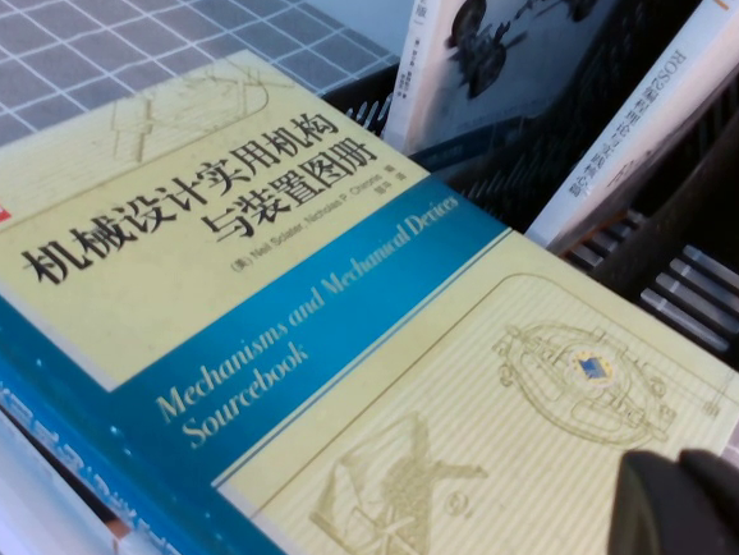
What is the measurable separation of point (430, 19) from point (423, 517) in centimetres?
25.6

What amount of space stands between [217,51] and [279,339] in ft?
1.29

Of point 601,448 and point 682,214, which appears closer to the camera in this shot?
point 601,448

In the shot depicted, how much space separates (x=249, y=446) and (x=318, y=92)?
407 mm

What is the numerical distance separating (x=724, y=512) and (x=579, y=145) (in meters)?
0.45

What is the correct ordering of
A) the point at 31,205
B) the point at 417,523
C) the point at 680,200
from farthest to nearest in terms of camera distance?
1. the point at 680,200
2. the point at 31,205
3. the point at 417,523

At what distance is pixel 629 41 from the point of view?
1.548ft

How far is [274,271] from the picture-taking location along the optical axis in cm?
28.5

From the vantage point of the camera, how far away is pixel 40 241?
27.2cm

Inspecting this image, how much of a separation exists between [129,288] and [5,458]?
0.280 ft

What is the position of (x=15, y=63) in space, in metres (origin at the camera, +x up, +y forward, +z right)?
(0.144, 0.528, -0.237)

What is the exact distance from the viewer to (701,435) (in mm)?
274

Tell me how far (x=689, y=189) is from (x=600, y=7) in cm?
15.5

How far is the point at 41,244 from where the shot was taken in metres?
0.27

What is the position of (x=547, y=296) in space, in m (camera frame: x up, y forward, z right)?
(-0.007, 0.309, 0.071)

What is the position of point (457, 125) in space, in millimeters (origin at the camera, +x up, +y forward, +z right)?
(93, 481, 54)

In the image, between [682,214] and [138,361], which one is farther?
[682,214]

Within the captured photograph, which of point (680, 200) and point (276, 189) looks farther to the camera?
point (680, 200)

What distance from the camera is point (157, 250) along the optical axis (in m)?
0.28

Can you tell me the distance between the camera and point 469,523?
230mm

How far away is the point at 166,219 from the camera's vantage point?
29.2 cm

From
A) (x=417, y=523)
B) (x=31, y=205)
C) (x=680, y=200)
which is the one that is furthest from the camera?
(x=680, y=200)

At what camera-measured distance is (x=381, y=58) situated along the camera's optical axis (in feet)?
2.12
